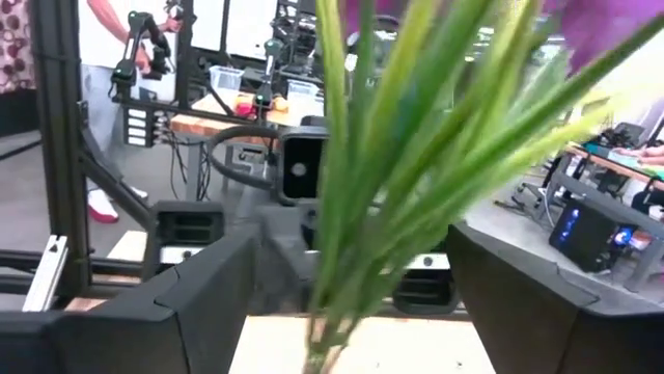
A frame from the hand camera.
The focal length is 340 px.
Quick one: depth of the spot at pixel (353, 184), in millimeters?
Around 100 millimeters
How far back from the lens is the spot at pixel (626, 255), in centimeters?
Around 275.4 centimeters
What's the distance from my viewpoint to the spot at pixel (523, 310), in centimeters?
Around 7.4 centimeters
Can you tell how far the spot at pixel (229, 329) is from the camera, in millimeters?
Around 80 millimeters
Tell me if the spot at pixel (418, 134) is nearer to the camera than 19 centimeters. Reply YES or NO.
YES
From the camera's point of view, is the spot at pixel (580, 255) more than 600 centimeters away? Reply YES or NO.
NO
